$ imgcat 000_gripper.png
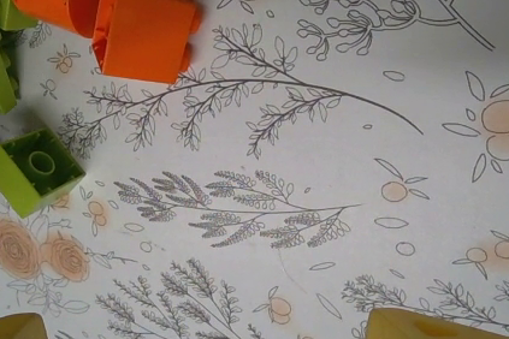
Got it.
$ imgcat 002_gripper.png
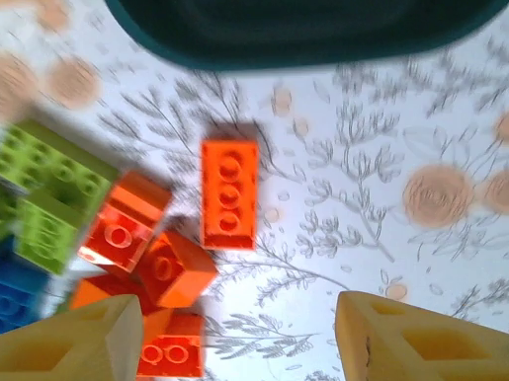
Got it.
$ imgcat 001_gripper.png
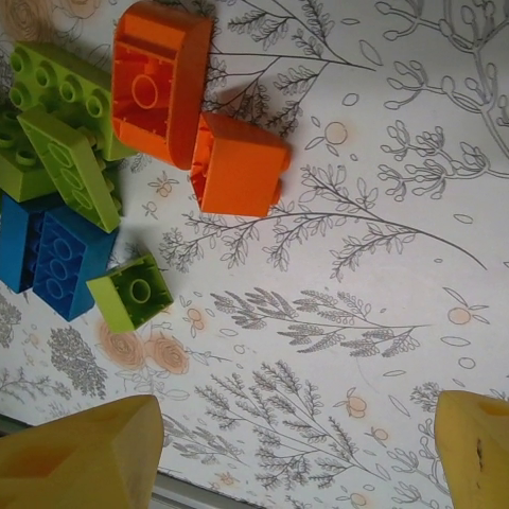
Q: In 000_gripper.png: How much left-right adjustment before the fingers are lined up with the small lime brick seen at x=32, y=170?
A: left: 7.7 cm
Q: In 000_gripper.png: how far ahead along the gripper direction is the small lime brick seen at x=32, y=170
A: around 12.3 cm
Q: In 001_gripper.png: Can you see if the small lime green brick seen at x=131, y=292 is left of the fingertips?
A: yep
